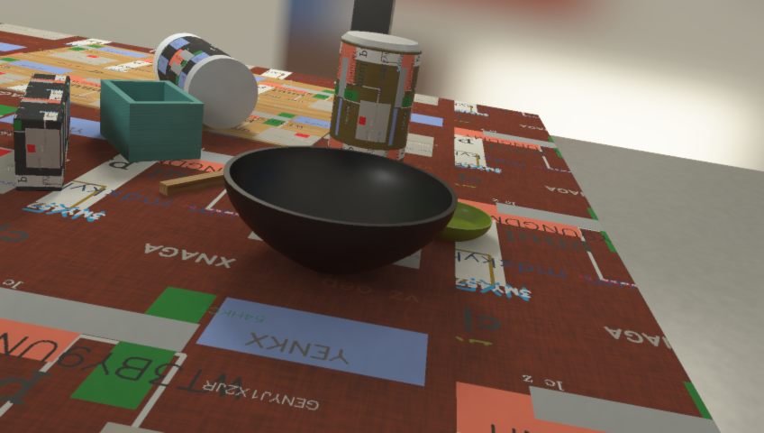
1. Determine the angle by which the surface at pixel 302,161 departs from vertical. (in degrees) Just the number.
21
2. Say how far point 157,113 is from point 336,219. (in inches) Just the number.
7.3
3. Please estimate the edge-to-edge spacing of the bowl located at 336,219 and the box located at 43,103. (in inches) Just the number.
4.9
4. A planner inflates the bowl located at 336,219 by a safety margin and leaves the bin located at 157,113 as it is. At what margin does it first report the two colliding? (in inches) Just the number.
5.2
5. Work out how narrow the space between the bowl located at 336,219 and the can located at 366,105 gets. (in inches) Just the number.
2.4
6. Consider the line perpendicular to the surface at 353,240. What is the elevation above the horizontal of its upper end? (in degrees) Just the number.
21
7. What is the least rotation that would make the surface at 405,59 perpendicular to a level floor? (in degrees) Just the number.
0
